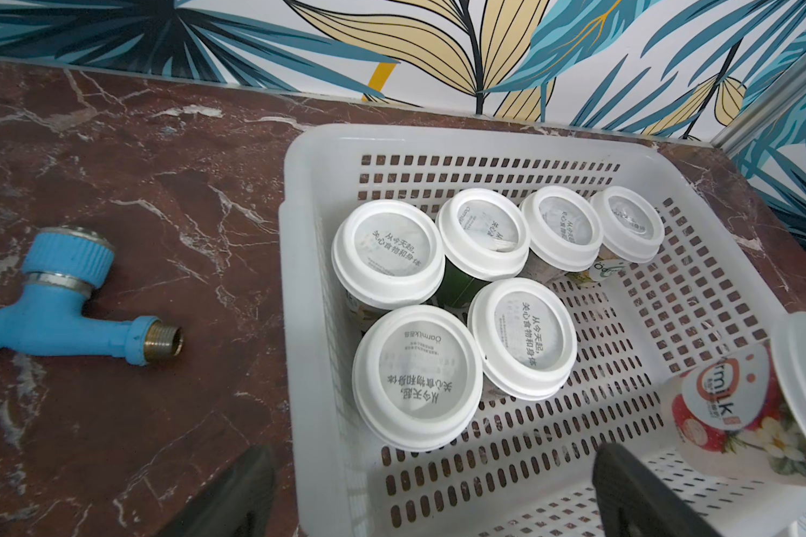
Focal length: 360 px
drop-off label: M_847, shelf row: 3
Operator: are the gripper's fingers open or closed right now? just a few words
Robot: open, fingers apart
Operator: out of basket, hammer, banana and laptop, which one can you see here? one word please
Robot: basket
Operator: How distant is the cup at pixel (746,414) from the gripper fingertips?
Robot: 0.155 m.
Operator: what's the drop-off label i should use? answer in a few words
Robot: M_847
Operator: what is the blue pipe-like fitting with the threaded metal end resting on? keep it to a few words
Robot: the dark reddish-brown marbled surface
